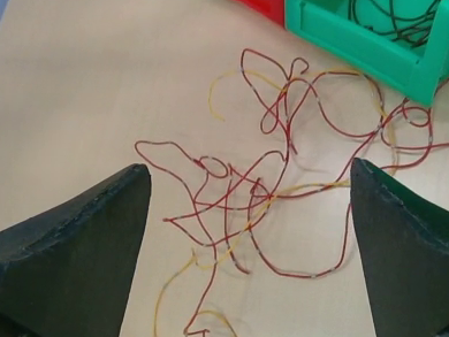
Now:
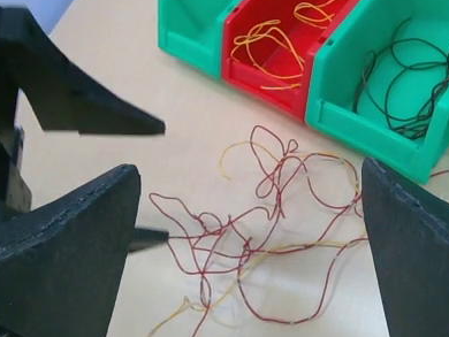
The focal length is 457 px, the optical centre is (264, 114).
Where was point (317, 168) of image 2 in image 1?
[330, 90]
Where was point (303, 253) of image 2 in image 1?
[320, 196]
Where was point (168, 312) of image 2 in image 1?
[179, 265]
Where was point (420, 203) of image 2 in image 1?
on the gripper
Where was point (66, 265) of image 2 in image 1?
on the gripper
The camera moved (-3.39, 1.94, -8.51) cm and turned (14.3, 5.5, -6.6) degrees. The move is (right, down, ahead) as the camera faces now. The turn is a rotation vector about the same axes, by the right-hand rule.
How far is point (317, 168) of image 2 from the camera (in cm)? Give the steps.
In image 1: (330, 90)
Lens distortion: small
Without the rotation = (330, 90) rotated by (-14.3, -5.5, 6.6) degrees = (282, 210)
Shift in y = 210 − 168 = 42 px
Pixels from centre = 210 − 114 = 96 px
Depth = (focal length × move down − pixels from centre × move ahead) ÷ shift = (457 × 1.94 − 96 × (-8.51)) ÷ 42 = (886.58 − (-816.96)) ÷ 42 = 1703.54 ÷ 42 = 40.6 cm
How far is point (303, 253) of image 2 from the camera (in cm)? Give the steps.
In image 1: (320, 196)
Lens distortion: small
Without the rotation = (320, 196) rotated by (-14.3, -5.5, 6.6) degrees = (261, 325)
Shift in y = 325 − 253 = 72 px
Pixels from centre = 325 − 114 = 211 px
Depth = (focal length × move down − pixels from centre × move ahead) ÷ shift = (457 × 1.94 − 211 × (-8.51)) ÷ 72 = (886.58 − (-1795.61)) ÷ 72 = 2682.19 ÷ 72 = 37.3 cm
